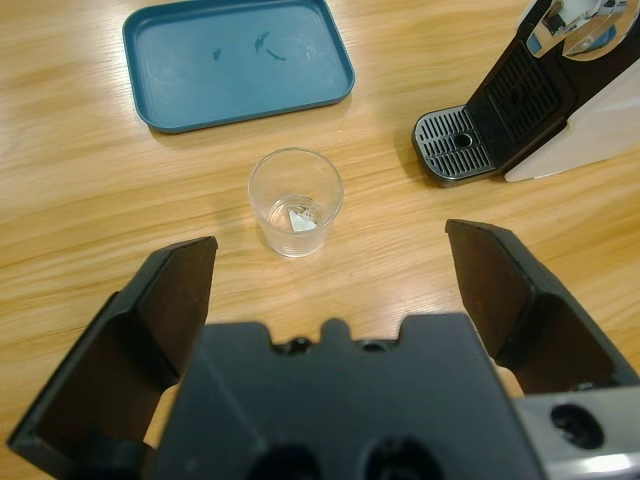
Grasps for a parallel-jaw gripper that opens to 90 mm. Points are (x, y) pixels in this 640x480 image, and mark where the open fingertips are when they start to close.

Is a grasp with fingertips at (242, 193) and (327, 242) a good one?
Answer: Yes

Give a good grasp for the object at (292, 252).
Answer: [[241, 199], [348, 206]]

